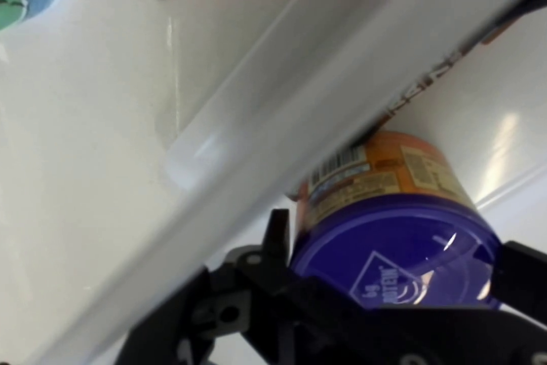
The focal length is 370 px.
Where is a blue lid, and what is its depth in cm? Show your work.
Pixel: (403, 249)
Edges: (295, 252), (497, 249)
Size in pixels = √((497 − 295)² + (252 − 249)²) = 202 px
True size ≈ 7.8 cm
Distance from the camera = focal length × true size / size in pixels = 370 × 7.8 / 202 = 14.3 cm
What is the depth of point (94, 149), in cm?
20.9
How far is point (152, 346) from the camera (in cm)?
8.0
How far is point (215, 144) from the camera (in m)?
0.203
